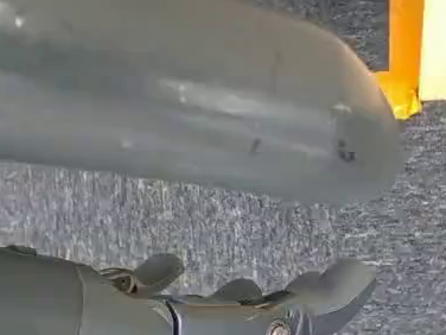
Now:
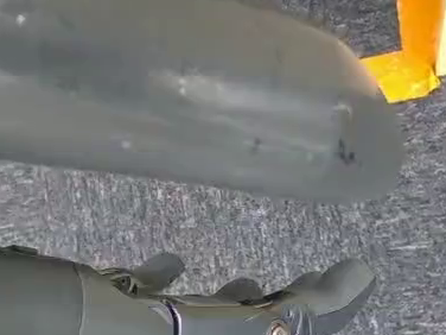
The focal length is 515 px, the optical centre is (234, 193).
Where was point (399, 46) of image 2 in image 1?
[386, 67]
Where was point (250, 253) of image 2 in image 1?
[222, 251]
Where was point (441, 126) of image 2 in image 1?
[418, 150]
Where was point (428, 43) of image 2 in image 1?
[415, 67]
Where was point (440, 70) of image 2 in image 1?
[422, 95]
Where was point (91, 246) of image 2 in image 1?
[70, 226]
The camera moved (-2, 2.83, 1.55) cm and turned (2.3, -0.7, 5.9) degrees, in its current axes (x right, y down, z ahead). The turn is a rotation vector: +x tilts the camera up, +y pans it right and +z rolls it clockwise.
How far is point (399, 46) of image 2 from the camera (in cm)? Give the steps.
Match in image 1: (386, 67)
Lens distortion: small
Without the rotation = (386, 67) rotated by (-2.3, 0.7, -5.9) degrees = (379, 73)
Disparity in y = 73 - 46 = 27 px
Pixels from centre = 73 - 193 = -120 px
Depth = (focal length * move down - pixels from centre * move ahead) / disparity = (515 * 2.83 - (-120) * 1.55) / 27 = (1457.45 - (-186)) / 27 = 1643.45 / 27 = 60.9 cm
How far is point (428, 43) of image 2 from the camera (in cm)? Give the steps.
Match in image 1: (415, 67)
Lens distortion: small
Without the rotation = (415, 67) rotated by (-2.3, 0.7, -5.9) degrees = (407, 70)
Disparity in y = 70 - 43 = 27 px
Pixels from centre = 70 - 193 = -123 px
Depth = (focal length * move down - pixels from centre * move ahead) / disparity = (515 * 2.83 - (-123) * 1.55) / 27 = (1457.45 - (-190.65)) / 27 = 1648.1 / 27 = 61.0 cm
